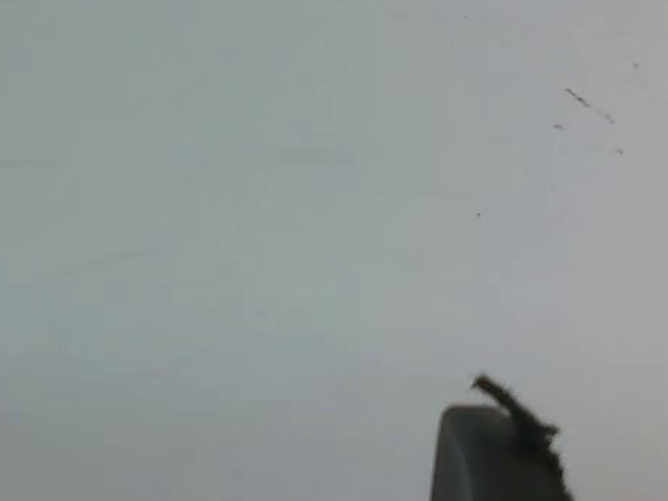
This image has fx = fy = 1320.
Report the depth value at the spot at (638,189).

314 millimeters

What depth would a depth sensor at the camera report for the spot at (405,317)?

271 millimeters

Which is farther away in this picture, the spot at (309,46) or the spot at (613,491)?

the spot at (309,46)

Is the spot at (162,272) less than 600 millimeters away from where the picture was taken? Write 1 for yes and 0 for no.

1

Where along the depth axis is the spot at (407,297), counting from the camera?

275 millimeters

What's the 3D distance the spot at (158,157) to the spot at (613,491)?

114 millimeters

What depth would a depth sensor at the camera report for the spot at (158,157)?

288 millimeters

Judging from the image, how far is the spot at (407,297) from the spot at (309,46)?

81 millimeters

